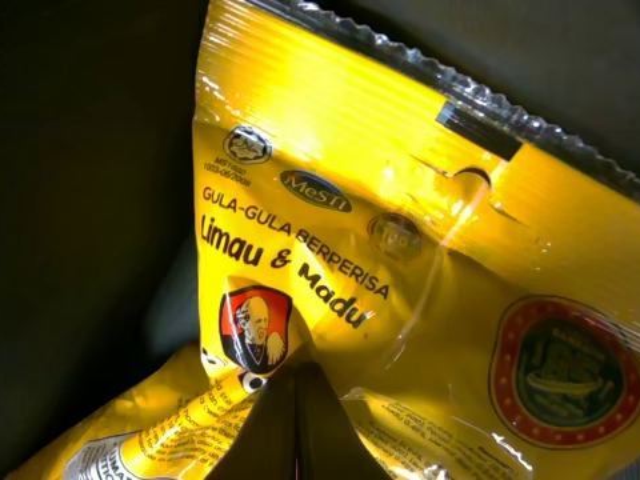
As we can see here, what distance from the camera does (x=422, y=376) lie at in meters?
0.092

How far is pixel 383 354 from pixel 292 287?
0.024m

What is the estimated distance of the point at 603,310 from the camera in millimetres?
94

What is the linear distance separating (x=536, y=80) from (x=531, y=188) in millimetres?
23

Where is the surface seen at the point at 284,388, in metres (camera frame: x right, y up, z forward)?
(-0.007, -0.028, 0.081)

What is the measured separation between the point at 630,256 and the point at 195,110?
0.098 meters

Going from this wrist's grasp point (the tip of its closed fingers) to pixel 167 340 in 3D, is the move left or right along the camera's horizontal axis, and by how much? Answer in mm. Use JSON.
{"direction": "left", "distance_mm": 40}

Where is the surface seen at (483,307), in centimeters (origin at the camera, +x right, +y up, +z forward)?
(3.5, -1.4, 9.5)

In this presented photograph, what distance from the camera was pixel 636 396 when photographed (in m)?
0.090

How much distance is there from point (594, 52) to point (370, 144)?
0.047 metres

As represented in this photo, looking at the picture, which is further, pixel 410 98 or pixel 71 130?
pixel 410 98

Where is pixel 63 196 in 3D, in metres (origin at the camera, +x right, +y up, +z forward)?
(-0.047, 0.008, 0.075)

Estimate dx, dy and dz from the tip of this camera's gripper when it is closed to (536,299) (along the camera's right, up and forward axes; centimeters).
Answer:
(5.3, 2.2, 0.2)

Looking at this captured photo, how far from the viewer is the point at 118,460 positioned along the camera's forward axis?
102mm

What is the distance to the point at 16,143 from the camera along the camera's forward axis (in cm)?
6.0

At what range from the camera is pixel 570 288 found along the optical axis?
0.310ft

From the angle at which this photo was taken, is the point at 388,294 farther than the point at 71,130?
Yes

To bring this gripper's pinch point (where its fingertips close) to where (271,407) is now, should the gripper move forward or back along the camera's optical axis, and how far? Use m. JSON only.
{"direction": "back", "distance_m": 0.021}

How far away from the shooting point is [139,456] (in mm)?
101

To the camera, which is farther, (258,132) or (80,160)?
(258,132)

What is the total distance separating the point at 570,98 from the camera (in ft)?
0.300

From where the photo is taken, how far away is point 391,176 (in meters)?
0.097

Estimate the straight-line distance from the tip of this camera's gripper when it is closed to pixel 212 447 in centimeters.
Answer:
2.2

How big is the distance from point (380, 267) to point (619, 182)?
5.0 cm

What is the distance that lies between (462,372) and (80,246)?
84 millimetres
